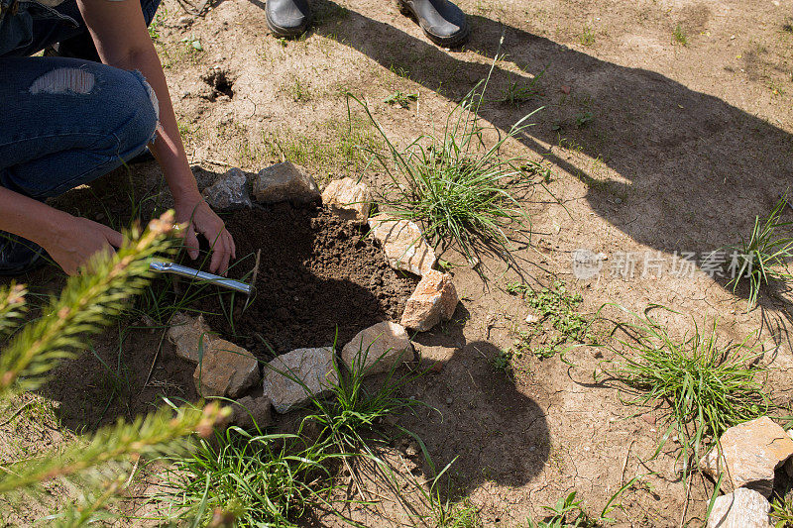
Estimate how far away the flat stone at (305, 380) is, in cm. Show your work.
Edges: (263, 380), (338, 380)
Physical size ≈ 28.4 cm
Apparent size = 338 − 263 = 75 px
Focal length ≈ 550 px
Depth = focal length × physical size ÷ apparent size = 550 × 28.4 ÷ 75 = 208.3 cm
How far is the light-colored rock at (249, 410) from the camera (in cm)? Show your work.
Edges: (232, 413), (271, 413)
Physical size ≈ 14.5 cm
Apparent size = 271 − 232 = 39 px
Depth = focal length × physical size ÷ apparent size = 550 × 14.5 ÷ 39 = 204.5 cm
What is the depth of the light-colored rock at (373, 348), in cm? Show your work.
Edges: (344, 364), (408, 336)
Physical size ≈ 27.9 cm
Apparent size = √((408 − 344)² + (364 − 336)²) = 70 px
Depth = focal length × physical size ÷ apparent size = 550 × 27.9 ÷ 70 = 219.2 cm
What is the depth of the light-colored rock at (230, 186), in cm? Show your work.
Edges: (203, 192), (249, 192)
Physical size ≈ 21.5 cm
Apparent size = 249 − 203 = 46 px
Depth = focal length × physical size ÷ apparent size = 550 × 21.5 ÷ 46 = 257.1 cm
